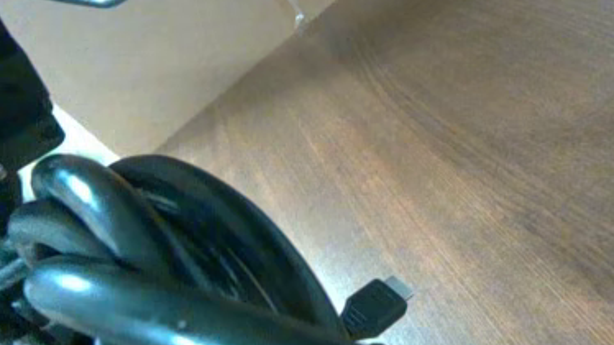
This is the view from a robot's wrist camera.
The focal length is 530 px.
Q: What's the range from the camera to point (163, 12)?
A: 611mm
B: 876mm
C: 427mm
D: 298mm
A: B
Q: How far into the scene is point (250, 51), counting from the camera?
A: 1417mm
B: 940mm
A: B
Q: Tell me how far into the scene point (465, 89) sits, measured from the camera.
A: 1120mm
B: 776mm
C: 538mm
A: C
